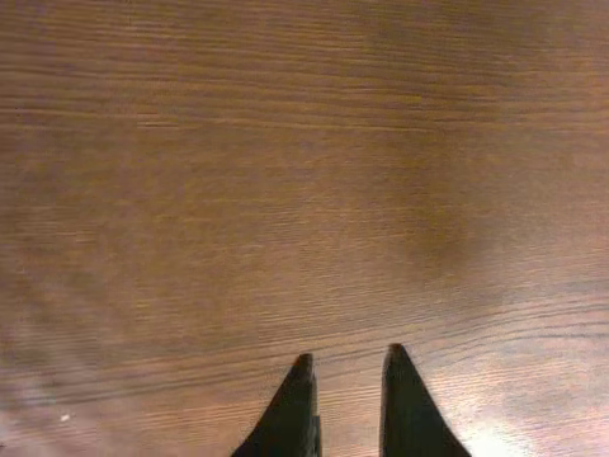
Input: So how far away from us is the spot at pixel <374, 343> in this picture? [mm] Leave out the unit.
Output: 284
Input: the depth at the spot at pixel <306, 291>? [mm] Leave out the unit.
Output: 275
Input: Depth ordering question: the spot at pixel <478, 351> in front of the spot at pixel <135, 78> relative to the camera?
Output: No
Input: Could you estimate how far the spot at pixel <373, 50> is from the camera? [mm] Leave out the unit.
Output: 267
Input: What distance separates the spot at pixel <409, 198> from the camera? [mm] Leave out the unit.
Output: 279
